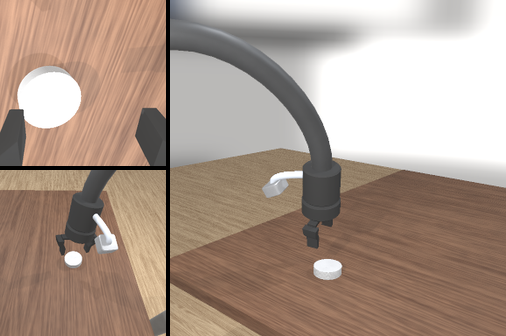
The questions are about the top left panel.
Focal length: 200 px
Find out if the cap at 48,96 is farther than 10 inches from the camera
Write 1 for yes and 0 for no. 0
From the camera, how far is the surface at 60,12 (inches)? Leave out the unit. 6.7
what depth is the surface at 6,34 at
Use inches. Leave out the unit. 6.3
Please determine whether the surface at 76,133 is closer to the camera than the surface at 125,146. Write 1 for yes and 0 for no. 1
